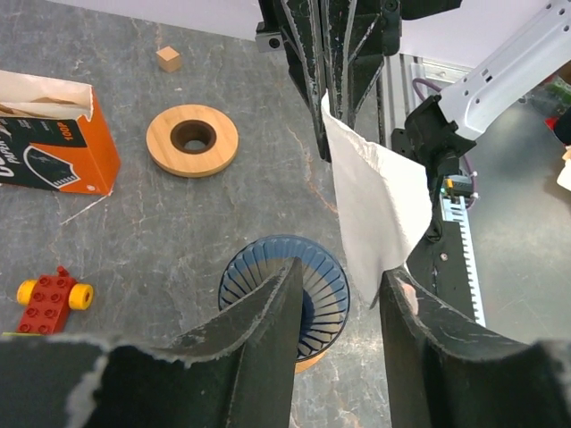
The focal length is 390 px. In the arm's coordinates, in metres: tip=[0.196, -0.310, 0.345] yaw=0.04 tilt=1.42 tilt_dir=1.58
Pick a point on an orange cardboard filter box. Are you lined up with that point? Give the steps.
Orange cardboard filter box: pixel (36, 142)
Spot straight below the gripper: (338, 263)
Offset right in the picture ≈ -0.282 m
Offset up in the picture ≈ 0.212 m
Picture right, in the arm's axes = (cos(yaw), sin(yaw)) = (cos(0.04), sin(0.04)) = (0.999, 0.040)
Picture up, in the arm's axes = (-sin(yaw), cos(yaw)) = (-0.040, 0.999)
Move = offset right * picture right + offset up * picture up = -0.282 * (0.999, 0.040) + 0.212 * (-0.040, 0.999) = (-0.290, 0.201) m
Target = tip + move = (0.196, -0.310) + (-0.290, 0.201) = (-0.094, -0.109) m
Distance to move = sqrt((-0.290)^2 + 0.201^2) = 0.353 m
Lined up (within 0.02 m)? 0.353 >= 0.02, so no
